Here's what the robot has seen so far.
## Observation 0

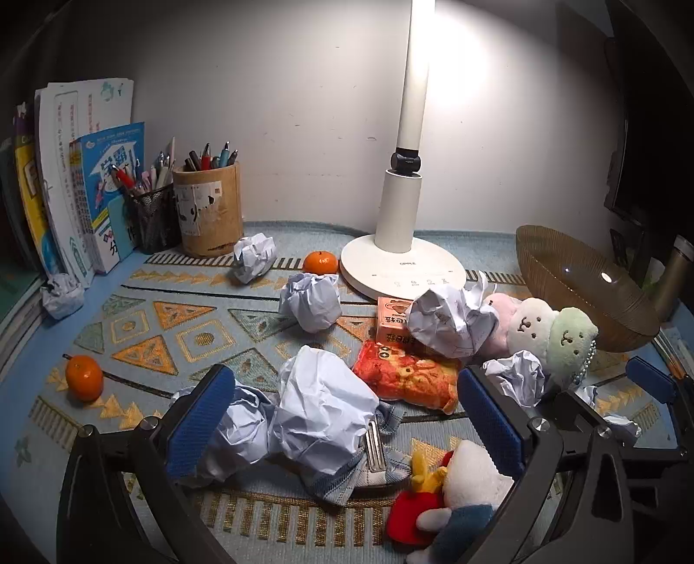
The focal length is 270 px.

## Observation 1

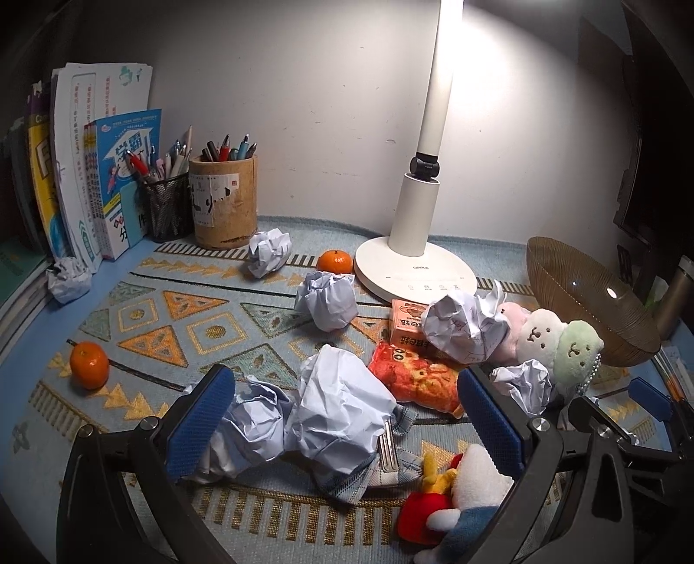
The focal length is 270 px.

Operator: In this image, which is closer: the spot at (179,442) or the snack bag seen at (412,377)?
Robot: The spot at (179,442)
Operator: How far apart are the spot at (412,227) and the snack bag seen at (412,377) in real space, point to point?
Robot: 20.2 cm
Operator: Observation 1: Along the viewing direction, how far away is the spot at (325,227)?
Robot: 41.2 cm
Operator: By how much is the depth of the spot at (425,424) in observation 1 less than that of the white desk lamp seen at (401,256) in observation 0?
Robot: 16.2 cm
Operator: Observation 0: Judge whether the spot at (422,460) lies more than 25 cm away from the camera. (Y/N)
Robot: N
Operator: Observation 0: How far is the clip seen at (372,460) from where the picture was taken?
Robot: 13.2 cm
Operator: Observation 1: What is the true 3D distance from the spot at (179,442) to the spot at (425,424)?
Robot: 16.4 cm
